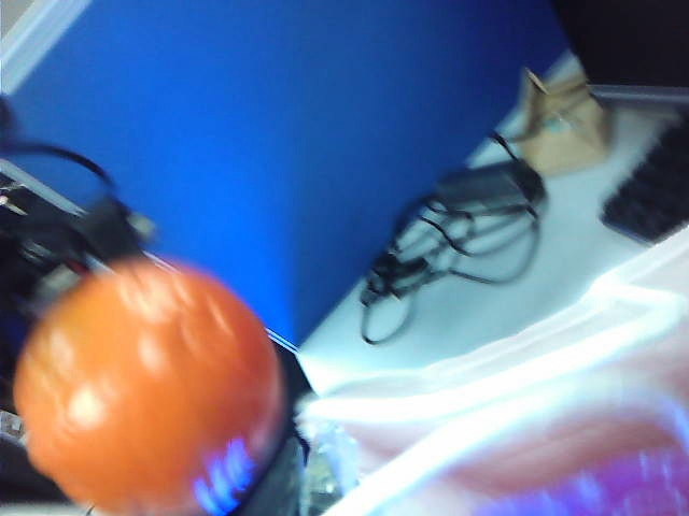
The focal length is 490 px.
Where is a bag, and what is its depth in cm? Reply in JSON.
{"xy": [565, 137], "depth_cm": 54.2}
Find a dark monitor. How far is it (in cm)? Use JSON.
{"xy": [630, 43], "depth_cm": 32.3}
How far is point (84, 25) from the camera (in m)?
0.443
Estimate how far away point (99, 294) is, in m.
0.143
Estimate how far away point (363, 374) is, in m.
0.589
